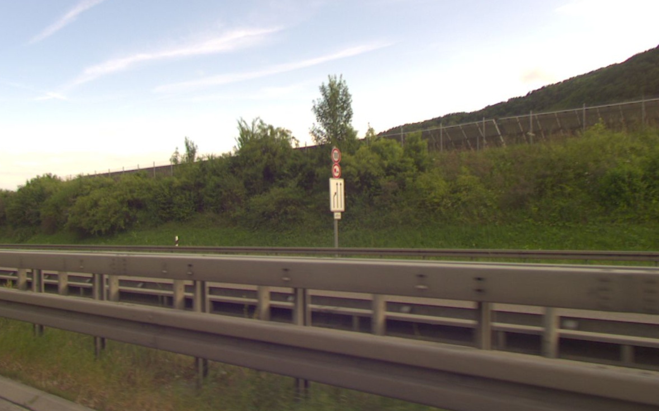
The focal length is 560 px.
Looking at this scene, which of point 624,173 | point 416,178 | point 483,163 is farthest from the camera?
point 416,178

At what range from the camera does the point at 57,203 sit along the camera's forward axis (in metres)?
47.8

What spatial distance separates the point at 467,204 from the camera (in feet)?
92.1

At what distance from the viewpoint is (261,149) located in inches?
1598

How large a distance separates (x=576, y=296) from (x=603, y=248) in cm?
2224

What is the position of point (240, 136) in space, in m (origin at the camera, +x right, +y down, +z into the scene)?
(-6.86, -5.13, 42.45)

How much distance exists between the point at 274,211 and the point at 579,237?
17240 mm

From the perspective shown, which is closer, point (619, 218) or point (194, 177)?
point (619, 218)

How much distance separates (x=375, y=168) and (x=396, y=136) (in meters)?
6.97

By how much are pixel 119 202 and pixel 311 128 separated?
52.9 feet

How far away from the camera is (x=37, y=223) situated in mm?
51636

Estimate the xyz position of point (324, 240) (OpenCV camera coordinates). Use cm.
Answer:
(-32, 193, 3144)

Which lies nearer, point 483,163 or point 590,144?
point 590,144

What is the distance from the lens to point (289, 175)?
36325 mm

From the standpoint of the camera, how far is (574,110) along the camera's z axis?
31.9 meters

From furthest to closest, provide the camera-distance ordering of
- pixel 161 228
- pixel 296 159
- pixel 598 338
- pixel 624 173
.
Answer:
pixel 161 228 → pixel 296 159 → pixel 624 173 → pixel 598 338

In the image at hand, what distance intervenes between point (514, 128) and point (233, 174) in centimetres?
1895

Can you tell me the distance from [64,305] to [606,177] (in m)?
22.2

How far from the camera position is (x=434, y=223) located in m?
28.5

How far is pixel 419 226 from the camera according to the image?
28764 millimetres

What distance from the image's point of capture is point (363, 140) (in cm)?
3507

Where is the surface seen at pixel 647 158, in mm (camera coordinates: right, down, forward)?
(12996, -1864, 24647)

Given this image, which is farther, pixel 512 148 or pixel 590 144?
pixel 512 148
